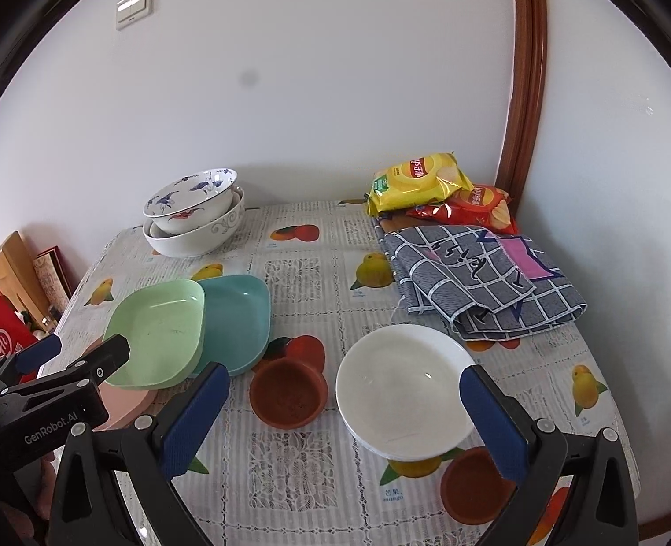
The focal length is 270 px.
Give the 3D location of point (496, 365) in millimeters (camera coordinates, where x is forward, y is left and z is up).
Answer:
(259, -184, -104)

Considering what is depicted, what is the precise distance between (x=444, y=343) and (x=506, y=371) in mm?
109

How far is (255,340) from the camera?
0.30 meters

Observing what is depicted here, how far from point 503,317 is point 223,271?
0.39m

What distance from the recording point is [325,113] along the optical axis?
1.509 feet

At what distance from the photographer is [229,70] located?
1.237ft

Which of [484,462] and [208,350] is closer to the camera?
[484,462]

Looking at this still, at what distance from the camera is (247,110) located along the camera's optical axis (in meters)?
0.44

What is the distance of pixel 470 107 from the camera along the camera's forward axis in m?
0.46

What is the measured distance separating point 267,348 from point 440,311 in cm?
19.2

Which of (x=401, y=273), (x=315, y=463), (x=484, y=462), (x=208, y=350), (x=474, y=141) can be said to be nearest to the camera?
(x=484, y=462)

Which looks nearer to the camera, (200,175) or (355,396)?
(355,396)

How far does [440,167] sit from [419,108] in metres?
0.17

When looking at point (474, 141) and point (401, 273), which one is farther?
point (474, 141)

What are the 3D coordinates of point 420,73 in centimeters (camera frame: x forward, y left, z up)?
(41.3, -16.3, 40.0)

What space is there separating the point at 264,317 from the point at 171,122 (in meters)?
0.45

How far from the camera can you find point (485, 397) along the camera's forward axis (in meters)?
0.08

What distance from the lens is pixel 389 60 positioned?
396mm

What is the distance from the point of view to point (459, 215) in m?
0.43

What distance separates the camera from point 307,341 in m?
0.30

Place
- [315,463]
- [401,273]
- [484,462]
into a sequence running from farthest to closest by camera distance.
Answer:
1. [401,273]
2. [315,463]
3. [484,462]

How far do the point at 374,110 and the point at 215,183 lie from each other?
1.117 feet

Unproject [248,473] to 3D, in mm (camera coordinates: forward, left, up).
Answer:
(186, 80, -178)
